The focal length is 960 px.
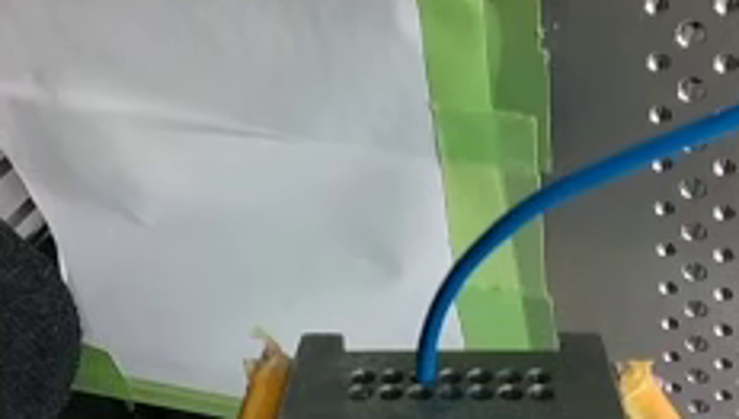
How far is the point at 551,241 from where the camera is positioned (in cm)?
36.7

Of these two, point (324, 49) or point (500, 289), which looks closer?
point (324, 49)

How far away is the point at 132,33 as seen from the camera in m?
0.405

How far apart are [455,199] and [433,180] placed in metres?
0.011

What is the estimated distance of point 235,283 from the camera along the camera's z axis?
1.579ft

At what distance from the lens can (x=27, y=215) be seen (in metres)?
0.569

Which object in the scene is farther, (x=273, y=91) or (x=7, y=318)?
(x=7, y=318)

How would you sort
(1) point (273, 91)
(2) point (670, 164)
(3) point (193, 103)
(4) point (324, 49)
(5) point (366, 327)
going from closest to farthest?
1. (2) point (670, 164)
2. (4) point (324, 49)
3. (1) point (273, 91)
4. (3) point (193, 103)
5. (5) point (366, 327)

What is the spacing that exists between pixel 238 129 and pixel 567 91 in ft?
0.493

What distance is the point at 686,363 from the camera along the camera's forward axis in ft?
1.252

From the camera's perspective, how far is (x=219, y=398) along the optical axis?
56.2 cm

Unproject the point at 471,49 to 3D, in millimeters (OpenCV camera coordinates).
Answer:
(34, -53, 321)

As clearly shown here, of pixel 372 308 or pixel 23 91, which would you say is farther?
pixel 23 91

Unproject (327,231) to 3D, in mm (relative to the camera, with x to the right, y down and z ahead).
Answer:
(-18, 10, 421)

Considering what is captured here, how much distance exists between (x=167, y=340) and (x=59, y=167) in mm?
113

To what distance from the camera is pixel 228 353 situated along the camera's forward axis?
1.723 feet

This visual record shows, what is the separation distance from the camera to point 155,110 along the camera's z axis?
431 millimetres

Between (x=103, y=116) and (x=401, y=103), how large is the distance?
0.167 meters

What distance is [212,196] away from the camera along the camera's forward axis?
44.7 cm

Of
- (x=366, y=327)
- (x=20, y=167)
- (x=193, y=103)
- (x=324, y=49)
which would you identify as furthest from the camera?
(x=20, y=167)

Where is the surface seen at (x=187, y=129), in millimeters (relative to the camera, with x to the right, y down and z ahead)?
(-79, -34, 427)

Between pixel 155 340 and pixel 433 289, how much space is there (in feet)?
0.680

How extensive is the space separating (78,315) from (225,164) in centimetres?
19.2
